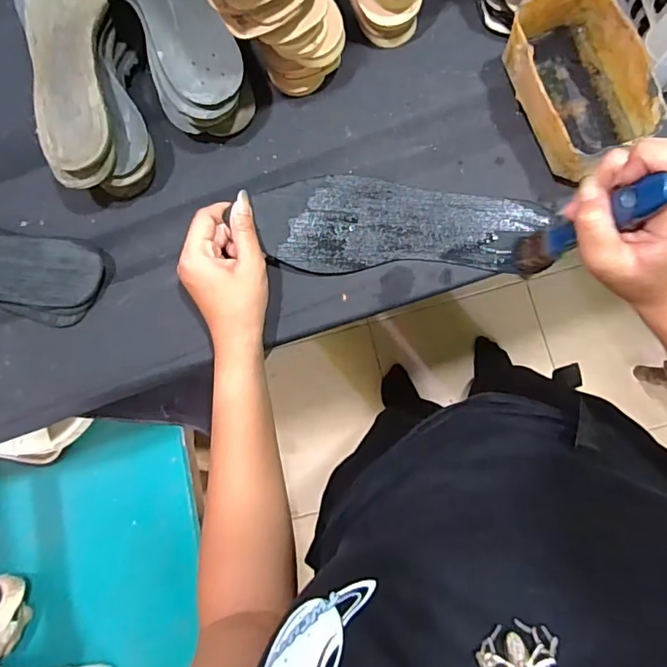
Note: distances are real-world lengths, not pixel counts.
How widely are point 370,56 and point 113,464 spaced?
62.7 centimetres

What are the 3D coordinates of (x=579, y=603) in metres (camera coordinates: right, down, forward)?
(0.095, 0.100, 0.211)

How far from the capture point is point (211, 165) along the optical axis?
0.430 meters

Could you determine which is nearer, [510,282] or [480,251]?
[480,251]

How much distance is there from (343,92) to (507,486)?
32.3 cm

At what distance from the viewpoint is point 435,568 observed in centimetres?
24.3

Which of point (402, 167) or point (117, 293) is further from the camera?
point (117, 293)

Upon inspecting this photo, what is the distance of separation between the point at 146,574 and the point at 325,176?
585 millimetres

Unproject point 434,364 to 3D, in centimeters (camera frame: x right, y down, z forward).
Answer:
(25.3, 6.4, 127.3)

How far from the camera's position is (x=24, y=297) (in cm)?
44.1

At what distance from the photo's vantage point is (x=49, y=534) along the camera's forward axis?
2.485 ft

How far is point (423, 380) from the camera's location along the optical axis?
127.6 centimetres

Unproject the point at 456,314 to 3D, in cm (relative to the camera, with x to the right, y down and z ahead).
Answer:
(30.8, -5.7, 125.6)

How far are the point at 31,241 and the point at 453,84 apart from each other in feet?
1.266

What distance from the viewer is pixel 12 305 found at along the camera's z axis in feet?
1.484

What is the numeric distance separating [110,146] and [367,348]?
3.212 ft

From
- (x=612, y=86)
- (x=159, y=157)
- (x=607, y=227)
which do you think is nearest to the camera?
(x=607, y=227)

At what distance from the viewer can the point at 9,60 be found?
1.591 ft

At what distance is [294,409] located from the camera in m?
1.333

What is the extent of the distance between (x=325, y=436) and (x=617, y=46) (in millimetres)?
1119

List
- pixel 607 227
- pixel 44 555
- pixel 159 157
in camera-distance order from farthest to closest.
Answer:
pixel 44 555
pixel 159 157
pixel 607 227

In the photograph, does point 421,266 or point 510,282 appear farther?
point 510,282

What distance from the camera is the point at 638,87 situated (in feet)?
1.067
